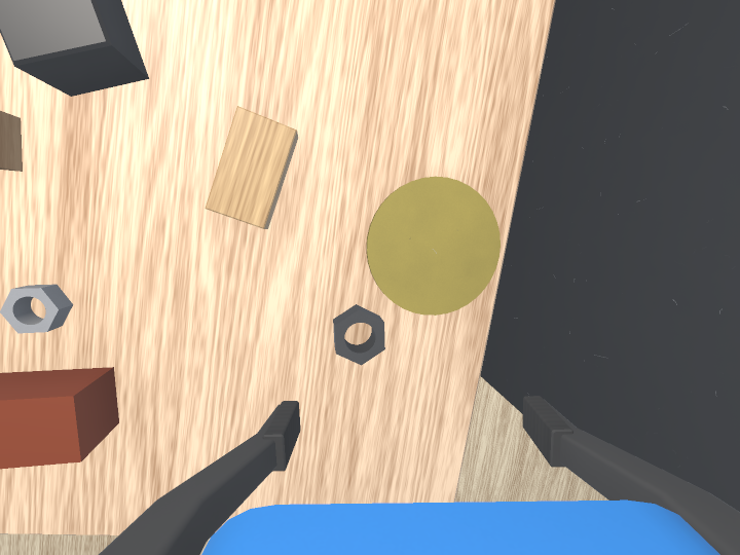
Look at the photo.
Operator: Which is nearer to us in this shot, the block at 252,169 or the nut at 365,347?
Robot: The block.
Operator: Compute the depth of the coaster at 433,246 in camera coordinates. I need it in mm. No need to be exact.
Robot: About 249 millimeters.
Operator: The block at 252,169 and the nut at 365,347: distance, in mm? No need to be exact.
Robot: About 131 millimeters.
